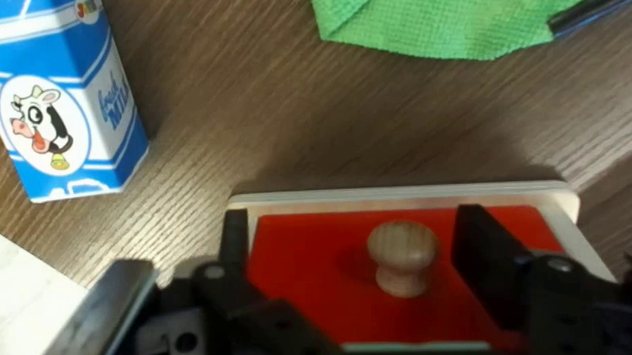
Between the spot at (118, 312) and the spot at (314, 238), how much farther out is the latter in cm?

9.6 centimetres

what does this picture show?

it shows a gripper over a red panel with a wooden knob, with a milk carton and a green cloth nearby on a wood-grain surface.

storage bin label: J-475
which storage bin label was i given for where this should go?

the storage bin label is J-475.

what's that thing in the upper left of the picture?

a toy milk carton

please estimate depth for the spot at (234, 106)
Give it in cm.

21.3 centimetres

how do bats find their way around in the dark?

many bats use echolocation, making sounds and listening for the echoes.

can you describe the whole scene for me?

a black gripper is reaching over a red panel with a pale frame and a round wooden knob on it. a blue and white toy milk carton with a cartoon cow sits on the brown wood-grain surface, and there's a green cloth near the top edge.

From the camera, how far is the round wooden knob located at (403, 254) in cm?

16.4 centimetres

